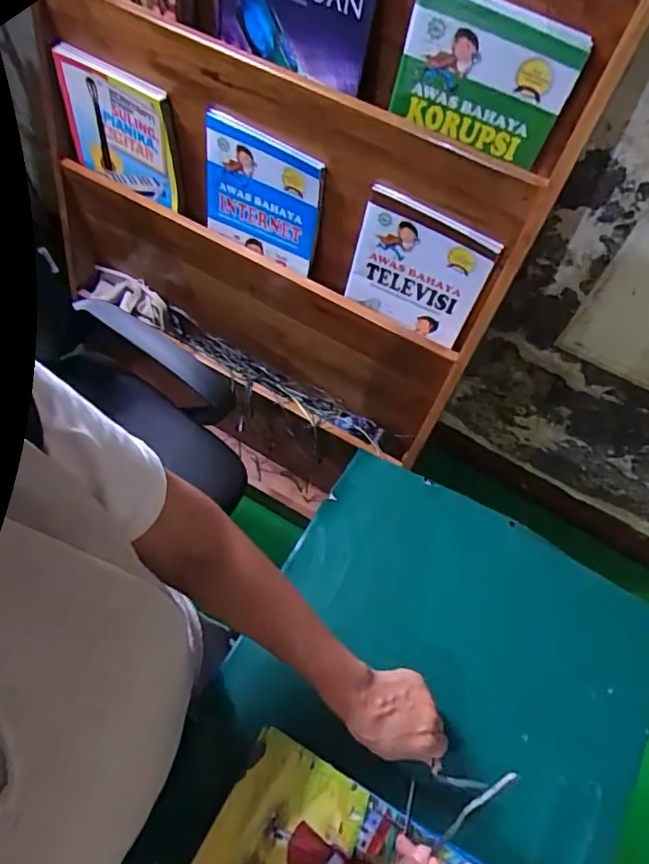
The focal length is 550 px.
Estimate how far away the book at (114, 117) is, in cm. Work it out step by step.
Opposite edges: (53, 46), (178, 212)
Actual size: about 35.2 cm
Size in pixels = sqrt((178 - 53)^2 + (212 - 46)^2) = 208 px
Depth = focal length * actual size / size in pixels = 550 * 35.2 / 208 = 93.1 cm
